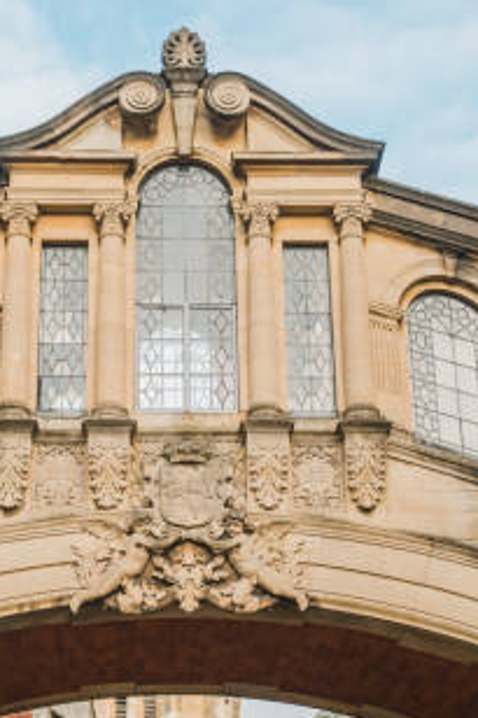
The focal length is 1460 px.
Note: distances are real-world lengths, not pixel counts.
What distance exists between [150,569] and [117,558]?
29 cm

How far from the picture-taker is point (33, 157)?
1321 cm

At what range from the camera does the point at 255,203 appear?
13304 millimetres

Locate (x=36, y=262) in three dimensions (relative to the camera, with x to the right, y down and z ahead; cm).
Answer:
(-184, -88, 1319)

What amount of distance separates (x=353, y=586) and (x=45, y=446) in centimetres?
283

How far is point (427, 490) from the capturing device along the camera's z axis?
12.3m

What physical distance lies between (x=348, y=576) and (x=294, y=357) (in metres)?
2.11

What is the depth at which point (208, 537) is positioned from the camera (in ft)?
39.5

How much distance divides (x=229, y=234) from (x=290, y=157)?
2.93 ft

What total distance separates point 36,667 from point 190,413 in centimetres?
316

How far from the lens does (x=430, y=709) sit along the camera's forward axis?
46.8 ft

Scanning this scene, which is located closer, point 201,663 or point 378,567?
point 378,567

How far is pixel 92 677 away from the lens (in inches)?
569

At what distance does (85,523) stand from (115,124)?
382 cm

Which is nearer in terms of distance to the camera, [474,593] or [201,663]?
[474,593]

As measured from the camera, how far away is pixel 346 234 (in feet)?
43.4

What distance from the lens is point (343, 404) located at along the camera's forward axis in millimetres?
12671

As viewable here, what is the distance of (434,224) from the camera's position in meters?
13.3

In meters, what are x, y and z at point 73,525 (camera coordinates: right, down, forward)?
(-1.37, 1.38, 12.10)

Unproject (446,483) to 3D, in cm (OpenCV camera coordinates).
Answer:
(173, 104, 1235)
